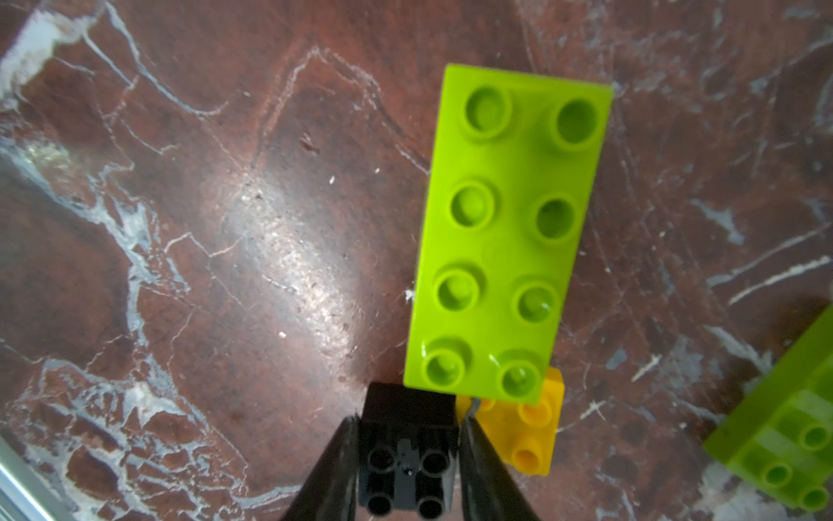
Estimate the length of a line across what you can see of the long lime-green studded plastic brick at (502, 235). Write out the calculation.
Real size ≈ 3.1 cm
Endpoints: (424, 224), (576, 246)
Size in the image = √((576 - 424)² + (246 - 224)²) = 154 px
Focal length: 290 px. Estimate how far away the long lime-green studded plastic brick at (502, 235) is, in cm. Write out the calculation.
Distance from the camera = focal length · real size / size in the image = 290 · 3.1 / 154 = 5.8 cm
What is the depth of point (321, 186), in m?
0.10
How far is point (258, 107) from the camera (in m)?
0.09
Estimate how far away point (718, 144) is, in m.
0.09
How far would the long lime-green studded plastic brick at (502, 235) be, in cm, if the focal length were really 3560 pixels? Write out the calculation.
Distance from the camera = focal length · real size / size in the image = 3560 · 3.1 / 154 = 71.7 cm
